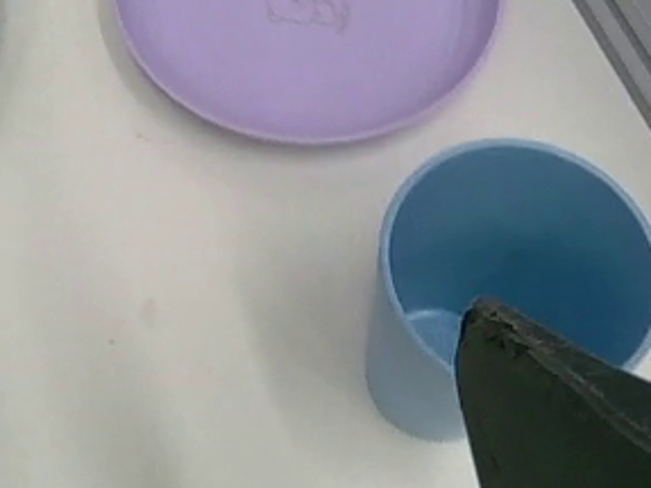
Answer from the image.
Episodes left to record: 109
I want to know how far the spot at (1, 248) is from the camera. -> 39.7 cm.
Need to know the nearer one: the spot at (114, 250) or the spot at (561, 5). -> The spot at (114, 250).
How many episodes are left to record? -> 109 episodes
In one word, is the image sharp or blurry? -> Blurry
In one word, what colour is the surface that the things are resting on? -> White
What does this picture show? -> A blue cup and part of a purple plate sit on a white surface, with a dark gripper finger reaching in at the lower right.
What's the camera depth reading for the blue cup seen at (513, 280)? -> 36.3 cm.
